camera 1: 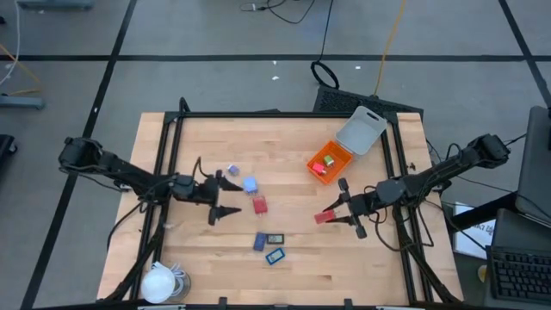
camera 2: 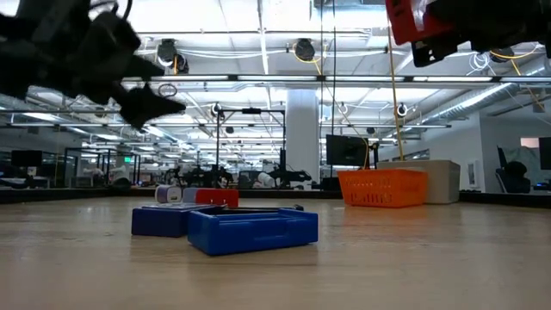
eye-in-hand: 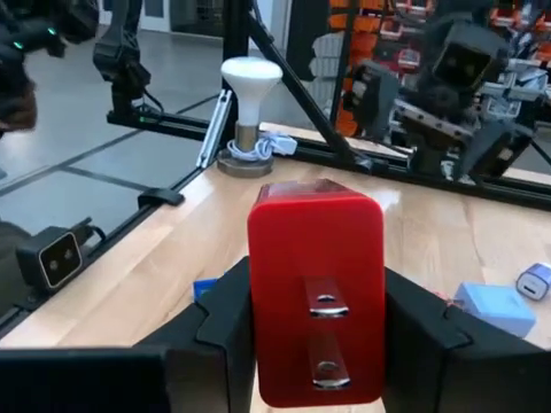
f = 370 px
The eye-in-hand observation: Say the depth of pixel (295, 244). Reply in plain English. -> Close to 7.6 cm.
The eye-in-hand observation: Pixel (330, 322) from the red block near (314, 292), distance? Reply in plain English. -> Around 0.9 cm.
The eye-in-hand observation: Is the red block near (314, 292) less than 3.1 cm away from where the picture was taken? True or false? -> false
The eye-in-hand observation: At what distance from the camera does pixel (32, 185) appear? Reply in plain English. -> About 223.1 cm.
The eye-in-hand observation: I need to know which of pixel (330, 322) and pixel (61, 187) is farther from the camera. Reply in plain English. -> That would be pixel (61, 187).
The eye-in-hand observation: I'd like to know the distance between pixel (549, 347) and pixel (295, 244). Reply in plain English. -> Somewhere around 39.6 cm.
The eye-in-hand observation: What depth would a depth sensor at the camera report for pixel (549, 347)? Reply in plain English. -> The depth is 35.1 cm.
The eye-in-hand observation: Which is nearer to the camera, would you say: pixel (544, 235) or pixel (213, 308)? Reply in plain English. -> pixel (213, 308)
